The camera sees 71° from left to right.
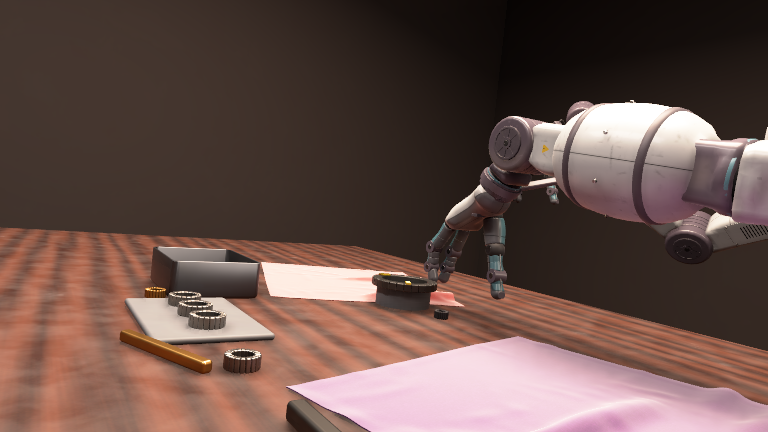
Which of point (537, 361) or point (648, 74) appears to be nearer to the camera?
point (537, 361)

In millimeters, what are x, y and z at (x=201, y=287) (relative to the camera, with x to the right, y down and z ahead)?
(-261, 102, 769)

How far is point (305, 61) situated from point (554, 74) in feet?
5.058

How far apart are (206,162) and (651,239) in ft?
7.528

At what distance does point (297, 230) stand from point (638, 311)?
186.0 centimetres

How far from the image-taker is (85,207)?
2.437 metres

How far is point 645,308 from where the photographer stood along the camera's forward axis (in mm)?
2735

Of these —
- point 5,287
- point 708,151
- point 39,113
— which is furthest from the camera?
point 39,113

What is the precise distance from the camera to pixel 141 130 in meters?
2.538

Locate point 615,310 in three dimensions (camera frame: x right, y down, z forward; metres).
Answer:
(1.239, 0.506, 2.873)

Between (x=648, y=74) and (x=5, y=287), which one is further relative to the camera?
(x=648, y=74)

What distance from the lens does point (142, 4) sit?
2.497 metres

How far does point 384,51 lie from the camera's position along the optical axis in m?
3.226

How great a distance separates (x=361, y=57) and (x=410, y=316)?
2578 millimetres

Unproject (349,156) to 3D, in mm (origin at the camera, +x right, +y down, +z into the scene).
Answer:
(-203, -350, 3154)

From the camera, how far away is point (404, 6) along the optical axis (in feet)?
10.753

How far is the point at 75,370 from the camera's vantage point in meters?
0.447

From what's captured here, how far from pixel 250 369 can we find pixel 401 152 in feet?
9.592

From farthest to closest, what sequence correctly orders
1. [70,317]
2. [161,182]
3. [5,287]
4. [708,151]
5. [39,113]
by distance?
[161,182], [39,113], [5,287], [70,317], [708,151]

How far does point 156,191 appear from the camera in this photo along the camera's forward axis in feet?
8.513

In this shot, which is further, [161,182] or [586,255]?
[586,255]

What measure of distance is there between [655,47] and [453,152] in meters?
1.312

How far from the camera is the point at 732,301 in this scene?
94.56 inches
